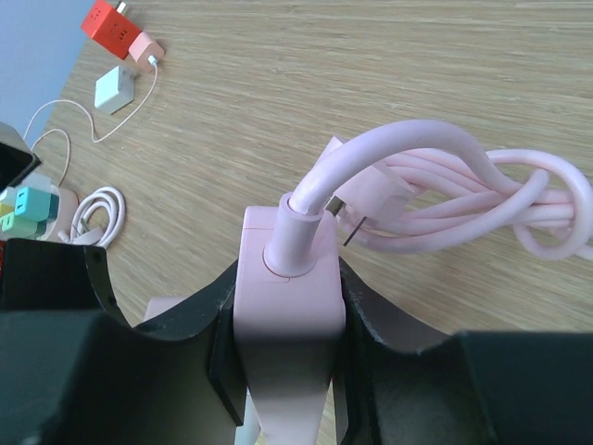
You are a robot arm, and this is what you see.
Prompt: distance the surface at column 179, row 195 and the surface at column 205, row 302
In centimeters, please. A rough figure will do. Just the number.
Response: 38

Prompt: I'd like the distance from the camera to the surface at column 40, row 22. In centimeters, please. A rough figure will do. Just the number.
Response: 67

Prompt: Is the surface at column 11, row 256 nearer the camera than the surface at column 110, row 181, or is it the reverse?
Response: surface at column 11, row 256

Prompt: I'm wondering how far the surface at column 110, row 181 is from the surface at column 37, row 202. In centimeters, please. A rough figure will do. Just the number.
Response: 10

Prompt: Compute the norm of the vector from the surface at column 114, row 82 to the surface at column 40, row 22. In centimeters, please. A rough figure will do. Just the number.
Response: 30

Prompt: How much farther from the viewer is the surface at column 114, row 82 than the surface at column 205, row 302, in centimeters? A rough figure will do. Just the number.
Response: 45

